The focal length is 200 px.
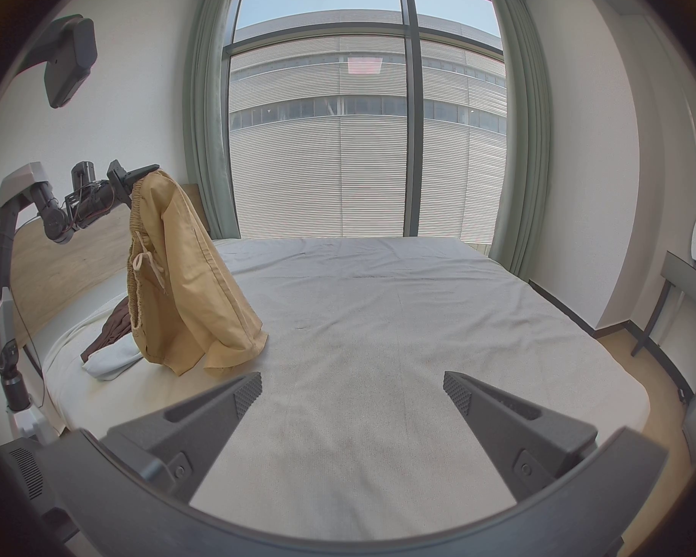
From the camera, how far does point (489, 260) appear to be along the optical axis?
95.7 centimetres

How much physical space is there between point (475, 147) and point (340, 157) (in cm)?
100.7

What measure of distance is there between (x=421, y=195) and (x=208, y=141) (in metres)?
1.60

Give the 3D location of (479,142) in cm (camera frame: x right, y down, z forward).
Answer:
(96.6, -99.7, 109.3)

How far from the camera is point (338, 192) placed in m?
1.40

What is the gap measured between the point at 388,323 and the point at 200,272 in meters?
0.45

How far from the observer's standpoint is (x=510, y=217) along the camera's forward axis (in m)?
1.17

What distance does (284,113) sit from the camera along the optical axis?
3.793 ft

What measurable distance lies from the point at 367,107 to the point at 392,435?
1720mm

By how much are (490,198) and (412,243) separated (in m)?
0.80

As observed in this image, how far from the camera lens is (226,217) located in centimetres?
134.6

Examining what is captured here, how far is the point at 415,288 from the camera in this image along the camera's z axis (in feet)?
2.23

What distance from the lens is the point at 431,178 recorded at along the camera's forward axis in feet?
4.08

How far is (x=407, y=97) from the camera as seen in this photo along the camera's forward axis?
1.06m

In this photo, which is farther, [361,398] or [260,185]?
[260,185]

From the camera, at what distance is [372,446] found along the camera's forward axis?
23.9 cm

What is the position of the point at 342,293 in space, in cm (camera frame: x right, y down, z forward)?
(-1.9, 5.0, 66.8)

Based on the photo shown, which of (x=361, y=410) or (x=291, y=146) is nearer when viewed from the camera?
(x=361, y=410)

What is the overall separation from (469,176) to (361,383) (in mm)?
1550

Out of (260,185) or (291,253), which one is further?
(260,185)

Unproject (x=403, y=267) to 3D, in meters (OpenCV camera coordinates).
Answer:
(0.249, -0.050, 0.862)
